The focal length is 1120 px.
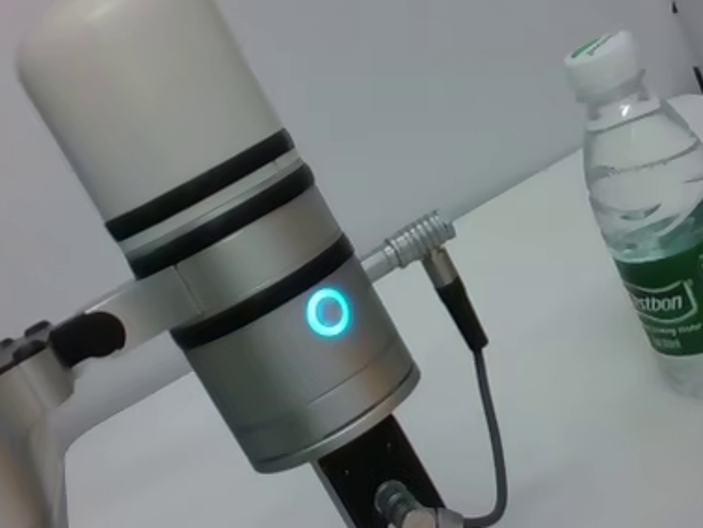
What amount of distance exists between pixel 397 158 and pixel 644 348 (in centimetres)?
37.4

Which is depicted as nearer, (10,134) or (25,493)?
(25,493)

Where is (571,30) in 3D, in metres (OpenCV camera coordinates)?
(0.187, -0.198, 0.945)

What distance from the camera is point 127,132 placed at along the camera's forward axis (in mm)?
325

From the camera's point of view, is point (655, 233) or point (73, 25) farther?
point (655, 233)

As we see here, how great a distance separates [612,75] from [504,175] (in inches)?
19.05

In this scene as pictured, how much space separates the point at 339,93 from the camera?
912 mm

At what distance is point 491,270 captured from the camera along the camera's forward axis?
817 millimetres

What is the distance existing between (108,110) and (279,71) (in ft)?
1.913

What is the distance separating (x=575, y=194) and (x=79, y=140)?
607 mm

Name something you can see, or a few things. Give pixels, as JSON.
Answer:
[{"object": "water bottle", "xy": [668, 250]}]

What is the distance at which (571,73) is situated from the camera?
0.492 metres

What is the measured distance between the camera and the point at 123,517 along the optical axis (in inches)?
28.96

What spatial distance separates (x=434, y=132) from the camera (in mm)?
941

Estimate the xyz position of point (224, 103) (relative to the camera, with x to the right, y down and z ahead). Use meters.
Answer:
(-0.037, -0.047, 0.333)

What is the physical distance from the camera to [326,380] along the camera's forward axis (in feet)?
1.107

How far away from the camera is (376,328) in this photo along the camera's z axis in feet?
1.145

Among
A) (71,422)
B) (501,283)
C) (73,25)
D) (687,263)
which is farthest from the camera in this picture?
(71,422)
